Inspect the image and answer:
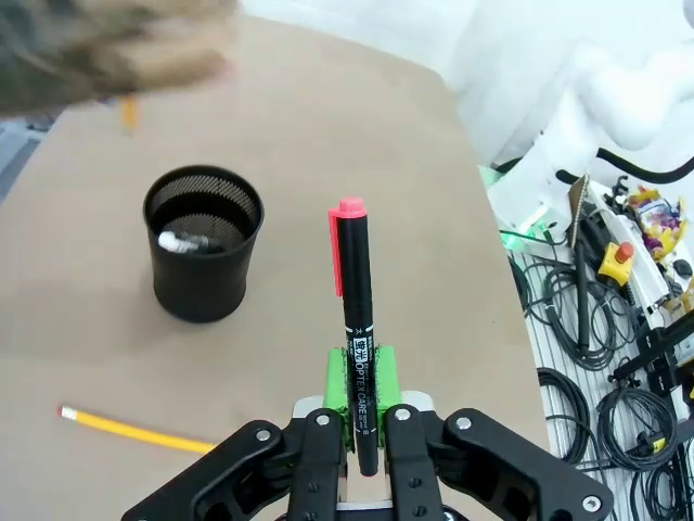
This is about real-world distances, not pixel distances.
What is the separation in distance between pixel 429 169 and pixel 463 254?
144 millimetres

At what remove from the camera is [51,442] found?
207 mm

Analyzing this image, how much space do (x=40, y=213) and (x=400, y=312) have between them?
37.0 centimetres

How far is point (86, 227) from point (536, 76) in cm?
193.7

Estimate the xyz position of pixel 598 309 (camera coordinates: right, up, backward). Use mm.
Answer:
(545, -96, -726)

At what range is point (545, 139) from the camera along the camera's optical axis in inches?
25.37

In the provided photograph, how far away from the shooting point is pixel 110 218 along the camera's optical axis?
1.061 feet

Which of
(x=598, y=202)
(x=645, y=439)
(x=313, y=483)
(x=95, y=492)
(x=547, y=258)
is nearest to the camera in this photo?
(x=313, y=483)

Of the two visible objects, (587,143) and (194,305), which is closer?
(194,305)

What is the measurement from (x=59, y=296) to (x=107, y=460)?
14.1 cm

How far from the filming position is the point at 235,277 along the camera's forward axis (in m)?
0.278

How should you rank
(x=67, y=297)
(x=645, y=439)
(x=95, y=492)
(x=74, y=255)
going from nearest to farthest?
(x=95, y=492) → (x=67, y=297) → (x=74, y=255) → (x=645, y=439)

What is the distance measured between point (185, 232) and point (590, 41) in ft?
6.456

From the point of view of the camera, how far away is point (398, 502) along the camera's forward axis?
0.074m

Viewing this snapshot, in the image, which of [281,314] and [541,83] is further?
[541,83]

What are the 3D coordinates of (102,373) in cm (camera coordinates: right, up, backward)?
(-18.5, -8.2, -25.1)

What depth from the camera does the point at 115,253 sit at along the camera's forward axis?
30.8 cm

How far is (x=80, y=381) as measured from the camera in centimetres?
24.1

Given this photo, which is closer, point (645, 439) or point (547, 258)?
point (645, 439)

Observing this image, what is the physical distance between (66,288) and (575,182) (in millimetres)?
827

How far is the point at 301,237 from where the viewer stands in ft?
1.270

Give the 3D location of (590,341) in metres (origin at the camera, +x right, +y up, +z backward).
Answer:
(0.487, -0.151, -0.669)

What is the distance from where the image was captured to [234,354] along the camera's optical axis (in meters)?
0.300
